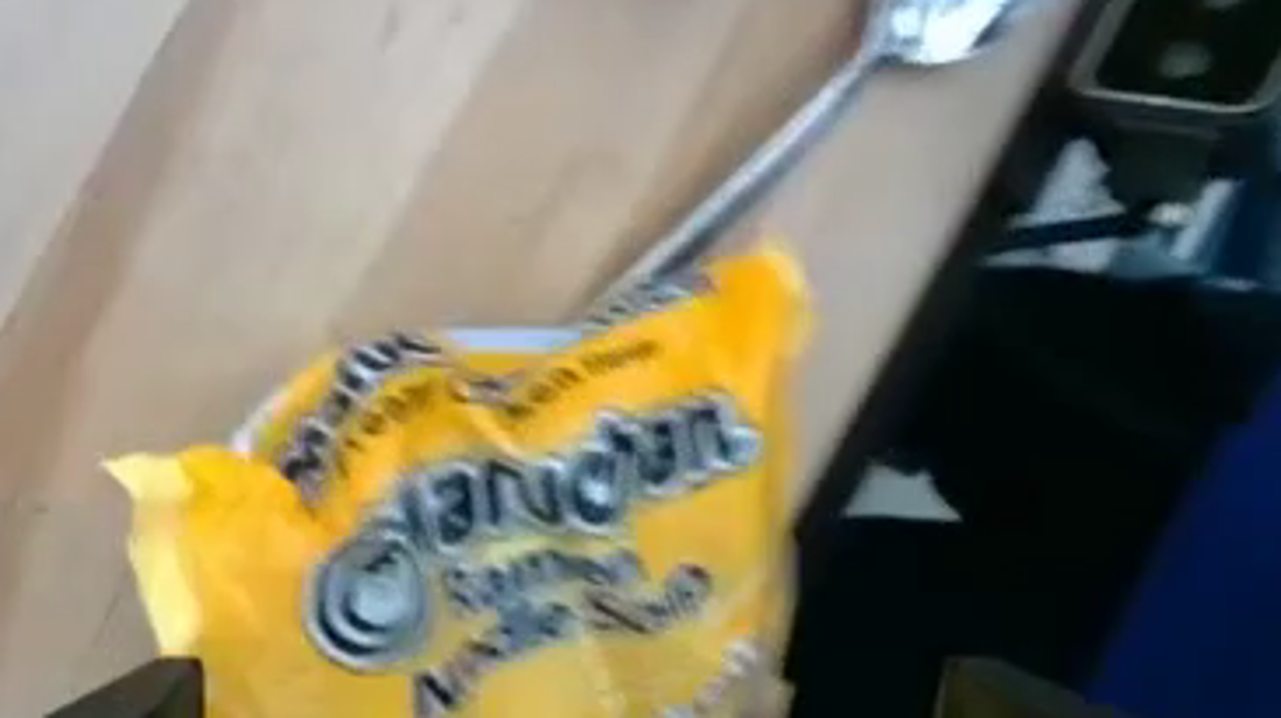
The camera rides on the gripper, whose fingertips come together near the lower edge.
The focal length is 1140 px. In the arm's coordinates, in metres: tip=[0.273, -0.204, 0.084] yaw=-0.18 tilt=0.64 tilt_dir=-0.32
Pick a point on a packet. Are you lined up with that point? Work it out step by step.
Packet: pixel (463, 569)
Where the gripper would land if lowered vertically: (289, 498)
Gap right in the image ≈ 0.023 m
Gap up in the image ≈ -0.016 m
Image right, in the arm's axes = (cos(yaw), sin(yaw)) = (cos(-0.18), sin(-0.18)) = (0.984, -0.179)
Image up, in the arm's axes = (-sin(yaw), cos(yaw)) = (0.179, 0.984)
Move = gap right · image right + gap up · image up = 0.023 · (0.984, -0.179) + (-0.016) · (0.179, 0.984) = (0.020, -0.020) m
Goal = tip + move = (0.273, -0.204) + (0.020, -0.020) = (0.293, -0.224) m
Distance to move = √(0.020² + (-0.020)²) = 0.028 m
Lined up (within 0.02 m)? 0.028 ≥ 0.02, so no
